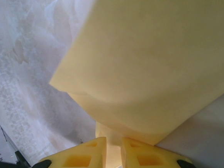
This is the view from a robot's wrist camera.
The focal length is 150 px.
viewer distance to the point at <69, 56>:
4 inches.
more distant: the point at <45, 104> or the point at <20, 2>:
The point at <45, 104>.
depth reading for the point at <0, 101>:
16 inches.
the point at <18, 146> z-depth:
16 inches.
